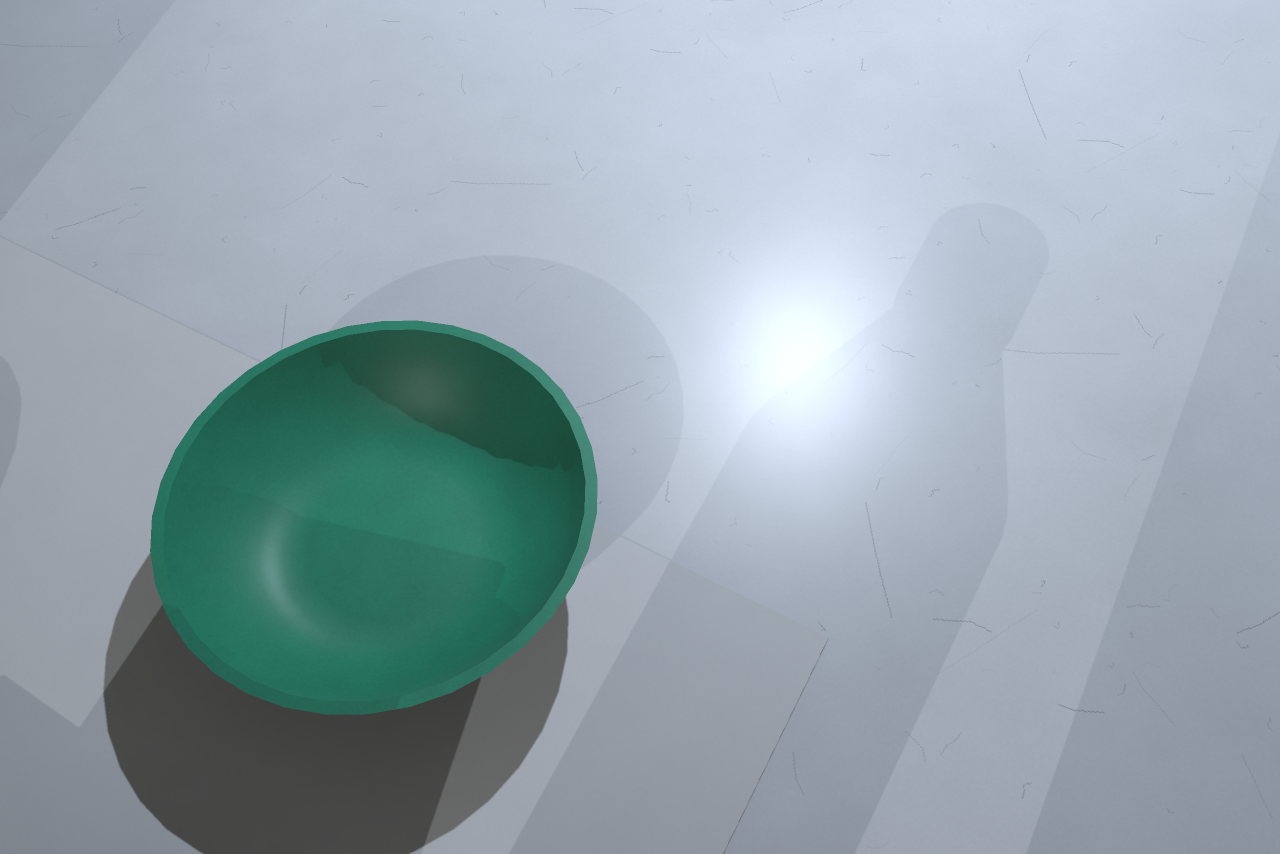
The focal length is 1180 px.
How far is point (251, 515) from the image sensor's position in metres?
0.30

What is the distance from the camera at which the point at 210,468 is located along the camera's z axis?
30.0cm

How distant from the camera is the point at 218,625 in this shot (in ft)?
0.91

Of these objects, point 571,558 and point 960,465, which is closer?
point 571,558

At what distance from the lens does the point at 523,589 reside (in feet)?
0.95

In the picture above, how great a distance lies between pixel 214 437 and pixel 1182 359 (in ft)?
0.87

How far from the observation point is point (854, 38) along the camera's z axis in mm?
411

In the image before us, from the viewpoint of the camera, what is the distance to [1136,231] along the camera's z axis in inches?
14.27

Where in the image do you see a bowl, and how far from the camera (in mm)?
[374, 517], 310 mm

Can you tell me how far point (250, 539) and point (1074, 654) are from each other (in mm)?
209

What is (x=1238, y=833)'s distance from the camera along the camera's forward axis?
26.8cm

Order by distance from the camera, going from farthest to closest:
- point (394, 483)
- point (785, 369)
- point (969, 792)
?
point (785, 369) → point (394, 483) → point (969, 792)

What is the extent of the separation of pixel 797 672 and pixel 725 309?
0.371 feet

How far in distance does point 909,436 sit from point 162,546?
0.637 ft

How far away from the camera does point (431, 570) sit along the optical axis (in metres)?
0.30

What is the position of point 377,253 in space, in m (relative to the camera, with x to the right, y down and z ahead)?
(-0.081, -0.053, 0.363)

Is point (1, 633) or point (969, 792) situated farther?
point (1, 633)

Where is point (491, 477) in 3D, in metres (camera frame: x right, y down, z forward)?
(-0.040, 0.013, 0.315)
